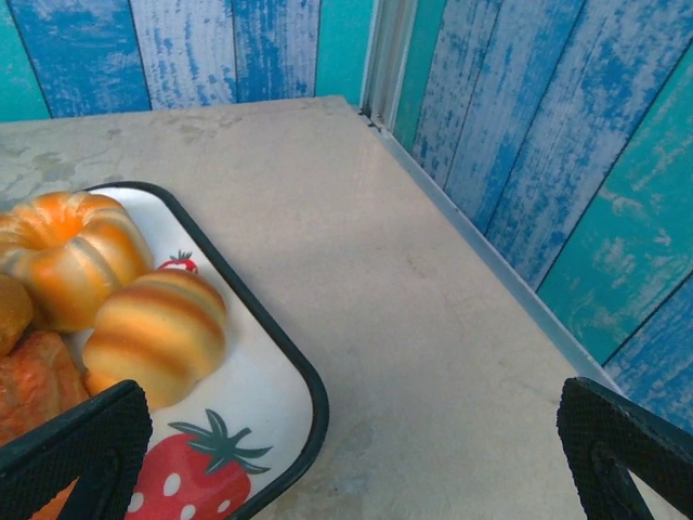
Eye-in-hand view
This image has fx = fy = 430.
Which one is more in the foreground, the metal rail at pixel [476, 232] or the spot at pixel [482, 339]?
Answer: the spot at pixel [482, 339]
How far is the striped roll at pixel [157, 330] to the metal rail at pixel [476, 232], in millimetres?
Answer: 331 millimeters
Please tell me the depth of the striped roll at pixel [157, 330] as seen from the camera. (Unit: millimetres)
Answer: 208 millimeters
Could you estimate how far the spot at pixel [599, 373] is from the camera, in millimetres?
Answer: 333 millimeters
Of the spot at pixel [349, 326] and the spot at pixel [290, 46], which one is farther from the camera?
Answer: the spot at pixel [290, 46]
